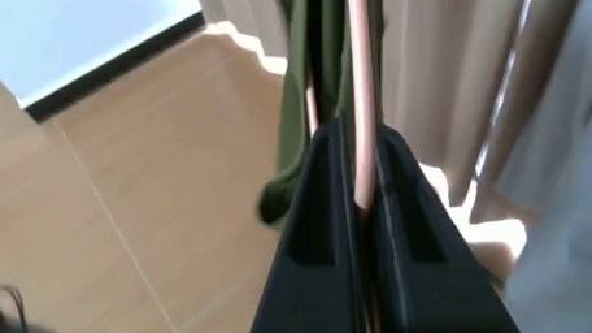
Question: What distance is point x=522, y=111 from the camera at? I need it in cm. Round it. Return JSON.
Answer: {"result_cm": 70}

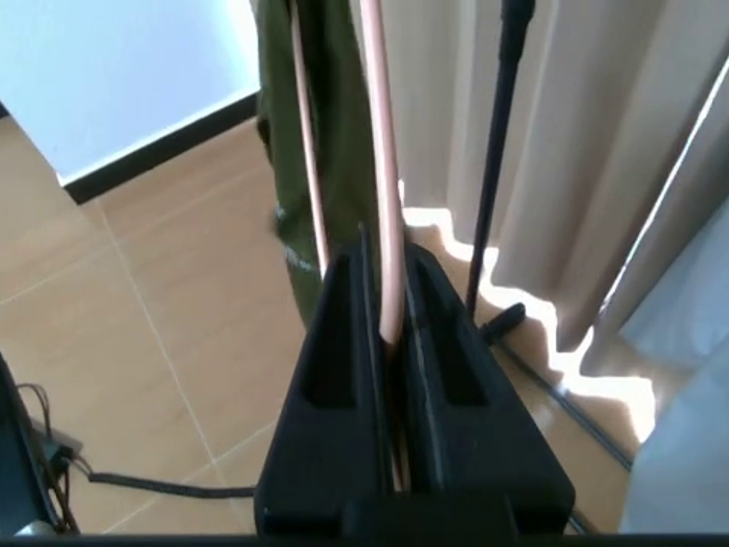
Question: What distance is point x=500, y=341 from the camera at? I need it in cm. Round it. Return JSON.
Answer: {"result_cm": 114}

